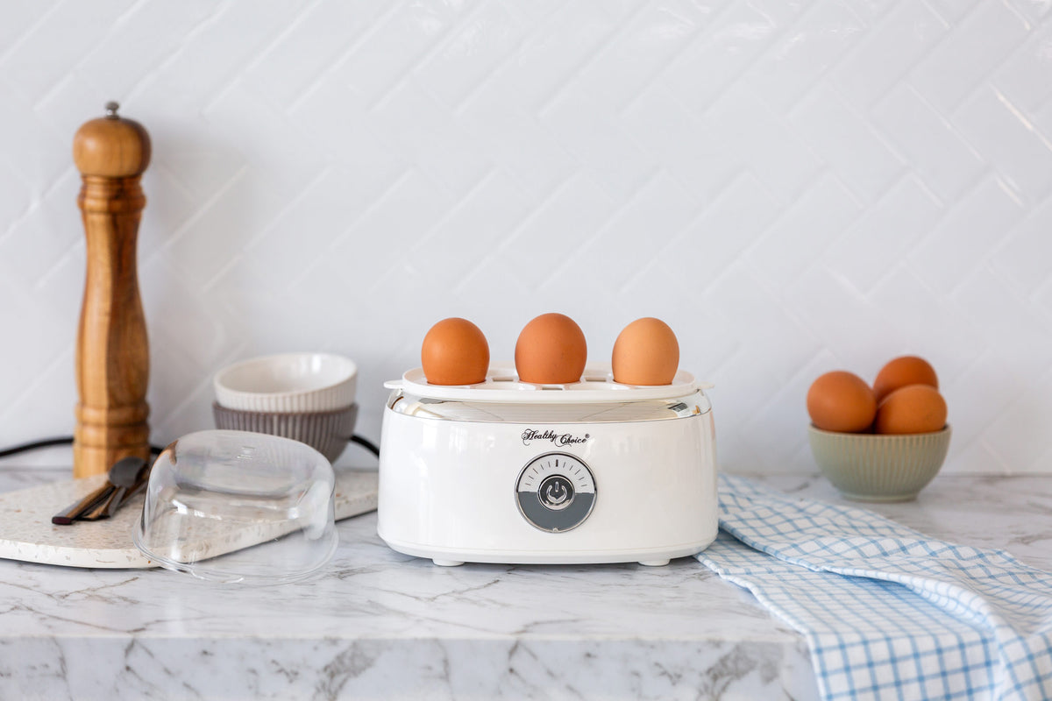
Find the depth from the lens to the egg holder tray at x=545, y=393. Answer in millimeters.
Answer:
roughly 814 mm
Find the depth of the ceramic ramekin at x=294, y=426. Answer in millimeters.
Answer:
roughly 966 mm
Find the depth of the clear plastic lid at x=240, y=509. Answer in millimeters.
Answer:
roughly 831 mm
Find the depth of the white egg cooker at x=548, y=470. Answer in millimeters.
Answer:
roughly 809 mm
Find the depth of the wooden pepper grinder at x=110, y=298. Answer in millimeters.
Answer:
roughly 995 mm
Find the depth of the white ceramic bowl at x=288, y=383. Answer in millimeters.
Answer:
roughly 1031 mm
